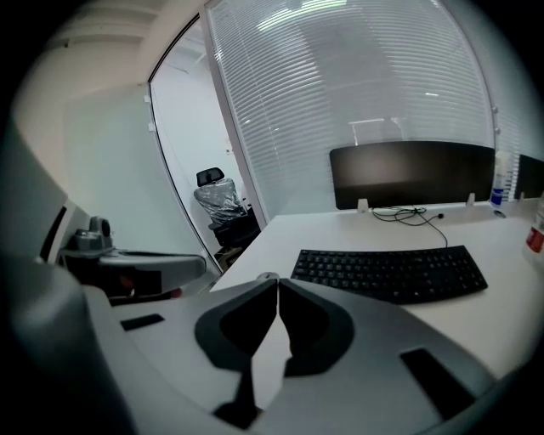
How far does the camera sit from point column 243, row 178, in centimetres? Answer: 64.4 cm
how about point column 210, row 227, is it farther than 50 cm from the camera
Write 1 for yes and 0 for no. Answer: 1
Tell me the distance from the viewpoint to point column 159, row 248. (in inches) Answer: 37.6 in
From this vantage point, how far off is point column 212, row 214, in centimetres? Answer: 137.5 cm
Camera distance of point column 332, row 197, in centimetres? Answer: 51.4 cm
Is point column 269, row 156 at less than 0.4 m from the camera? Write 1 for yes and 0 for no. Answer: 0
